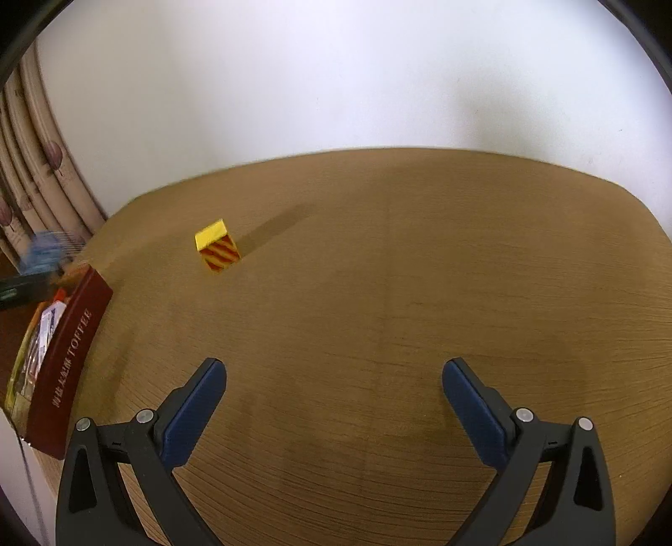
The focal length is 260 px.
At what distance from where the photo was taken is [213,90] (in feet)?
1.144

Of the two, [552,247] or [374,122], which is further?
[374,122]

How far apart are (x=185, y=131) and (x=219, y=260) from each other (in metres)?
0.410

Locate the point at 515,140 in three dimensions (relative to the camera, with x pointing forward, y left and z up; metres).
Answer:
(0.300, -0.302, 0.237)

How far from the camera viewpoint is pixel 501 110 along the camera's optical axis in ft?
0.897

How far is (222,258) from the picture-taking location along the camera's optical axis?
250 mm

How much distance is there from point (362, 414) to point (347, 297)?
9.4cm

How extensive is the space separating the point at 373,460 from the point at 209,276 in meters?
0.234

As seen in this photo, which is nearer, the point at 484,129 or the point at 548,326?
the point at 548,326

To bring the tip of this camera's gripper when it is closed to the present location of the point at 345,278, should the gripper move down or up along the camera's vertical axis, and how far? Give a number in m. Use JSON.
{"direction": "up", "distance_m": 0.040}

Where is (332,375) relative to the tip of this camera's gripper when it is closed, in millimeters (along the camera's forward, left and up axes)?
(37, 2, -26)

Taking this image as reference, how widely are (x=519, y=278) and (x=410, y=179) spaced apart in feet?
0.648

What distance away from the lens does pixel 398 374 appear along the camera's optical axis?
15.8 centimetres

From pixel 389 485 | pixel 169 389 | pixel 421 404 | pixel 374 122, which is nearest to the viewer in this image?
pixel 389 485

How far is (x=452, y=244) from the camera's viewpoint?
8.84 inches

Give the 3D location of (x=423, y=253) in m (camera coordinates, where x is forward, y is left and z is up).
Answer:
(0.224, -0.083, 0.027)

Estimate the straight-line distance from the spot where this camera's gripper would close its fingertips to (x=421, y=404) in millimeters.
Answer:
67

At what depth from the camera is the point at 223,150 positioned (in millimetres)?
453

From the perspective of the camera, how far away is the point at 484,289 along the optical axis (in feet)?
0.608

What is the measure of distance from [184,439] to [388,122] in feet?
1.469

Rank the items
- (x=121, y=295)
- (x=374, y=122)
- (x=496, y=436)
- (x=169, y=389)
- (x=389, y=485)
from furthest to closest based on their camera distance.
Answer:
(x=374, y=122) → (x=121, y=295) → (x=169, y=389) → (x=389, y=485) → (x=496, y=436)

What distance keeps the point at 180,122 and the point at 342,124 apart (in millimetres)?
358

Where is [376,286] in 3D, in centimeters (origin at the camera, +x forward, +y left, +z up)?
(20.9, -3.5, -0.3)

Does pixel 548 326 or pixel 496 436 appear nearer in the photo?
pixel 496 436

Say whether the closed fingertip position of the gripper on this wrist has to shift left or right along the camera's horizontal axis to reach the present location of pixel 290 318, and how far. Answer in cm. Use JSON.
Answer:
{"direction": "left", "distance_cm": 3.5}

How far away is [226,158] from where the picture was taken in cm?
46.8

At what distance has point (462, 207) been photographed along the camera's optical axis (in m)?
0.260
